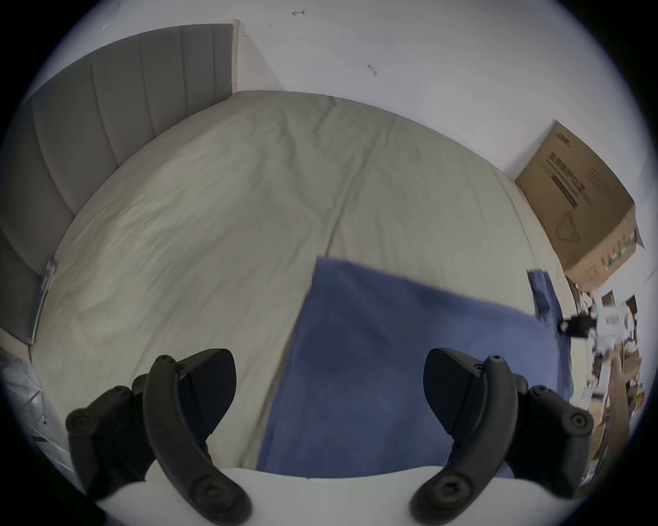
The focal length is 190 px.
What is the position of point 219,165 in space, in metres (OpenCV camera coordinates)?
(-0.179, -0.161, 0.260)

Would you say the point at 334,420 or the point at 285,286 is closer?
the point at 334,420

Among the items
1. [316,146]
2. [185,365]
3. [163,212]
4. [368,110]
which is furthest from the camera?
[368,110]

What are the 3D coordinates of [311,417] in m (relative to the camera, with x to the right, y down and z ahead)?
(-0.015, 0.124, 0.125)

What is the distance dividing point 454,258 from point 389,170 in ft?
0.65

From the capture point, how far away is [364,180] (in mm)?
291

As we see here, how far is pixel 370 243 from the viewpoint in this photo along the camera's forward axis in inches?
8.82

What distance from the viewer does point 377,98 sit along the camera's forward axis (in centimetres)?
60.4

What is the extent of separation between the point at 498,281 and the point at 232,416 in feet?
1.28

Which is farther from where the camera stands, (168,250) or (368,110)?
(368,110)

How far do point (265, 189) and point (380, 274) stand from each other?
18.4 centimetres

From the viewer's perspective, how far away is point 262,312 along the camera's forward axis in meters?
0.16

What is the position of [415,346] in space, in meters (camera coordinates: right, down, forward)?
(0.085, 0.081, 0.170)

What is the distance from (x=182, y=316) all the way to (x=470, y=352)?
1.006 feet

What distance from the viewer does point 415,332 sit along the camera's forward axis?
0.583 ft

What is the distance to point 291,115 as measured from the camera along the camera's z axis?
41.1 cm

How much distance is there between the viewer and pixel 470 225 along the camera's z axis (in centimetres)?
29.6

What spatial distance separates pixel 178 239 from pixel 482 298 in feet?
1.30

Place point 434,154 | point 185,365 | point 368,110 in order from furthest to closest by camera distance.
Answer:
point 368,110, point 434,154, point 185,365

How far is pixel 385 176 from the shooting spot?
1.021 feet

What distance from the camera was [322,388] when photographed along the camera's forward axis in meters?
0.14

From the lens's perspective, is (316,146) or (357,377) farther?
(316,146)

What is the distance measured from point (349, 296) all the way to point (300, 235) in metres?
0.09
